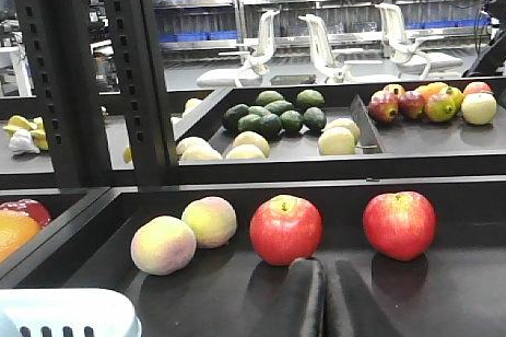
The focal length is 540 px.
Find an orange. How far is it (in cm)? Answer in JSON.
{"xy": [2, 230], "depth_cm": 71.8}
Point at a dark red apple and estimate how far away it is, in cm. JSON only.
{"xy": [398, 219], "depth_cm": 70.0}
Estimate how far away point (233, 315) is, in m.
0.633
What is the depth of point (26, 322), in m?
0.406
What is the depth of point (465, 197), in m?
0.817
